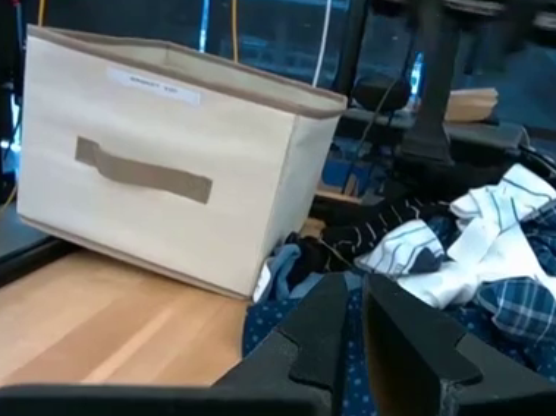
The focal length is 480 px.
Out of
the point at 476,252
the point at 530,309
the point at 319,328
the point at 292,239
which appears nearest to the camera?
the point at 319,328

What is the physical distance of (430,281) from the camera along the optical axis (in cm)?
43.7

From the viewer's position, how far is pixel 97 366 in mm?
377

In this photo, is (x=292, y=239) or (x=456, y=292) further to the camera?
(x=292, y=239)

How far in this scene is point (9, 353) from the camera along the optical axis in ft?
1.236

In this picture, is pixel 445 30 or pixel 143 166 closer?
pixel 445 30

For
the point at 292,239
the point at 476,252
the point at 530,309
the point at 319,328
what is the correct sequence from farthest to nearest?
1. the point at 292,239
2. the point at 476,252
3. the point at 530,309
4. the point at 319,328

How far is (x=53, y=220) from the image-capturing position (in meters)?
0.536

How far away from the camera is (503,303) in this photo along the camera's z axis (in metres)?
0.375

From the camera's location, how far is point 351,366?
0.382m

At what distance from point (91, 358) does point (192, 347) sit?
8.1 cm

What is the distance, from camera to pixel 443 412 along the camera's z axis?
5.6cm

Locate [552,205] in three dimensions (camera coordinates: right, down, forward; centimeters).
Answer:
(26.1, -0.2, 43.7)

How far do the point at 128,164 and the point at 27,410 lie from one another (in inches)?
18.58

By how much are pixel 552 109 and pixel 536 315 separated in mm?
3341

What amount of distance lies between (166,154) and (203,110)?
0.060m

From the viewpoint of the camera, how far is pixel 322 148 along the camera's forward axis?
1.858ft

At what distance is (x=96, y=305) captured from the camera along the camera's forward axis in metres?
0.455

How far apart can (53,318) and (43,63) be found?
24.7 cm

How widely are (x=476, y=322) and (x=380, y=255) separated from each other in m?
0.146

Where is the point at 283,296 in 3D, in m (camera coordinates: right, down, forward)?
(0.007, 0.089, 0.475)

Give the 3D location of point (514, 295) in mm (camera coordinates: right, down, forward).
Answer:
(194, 72, 377)

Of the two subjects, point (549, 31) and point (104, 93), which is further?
point (104, 93)
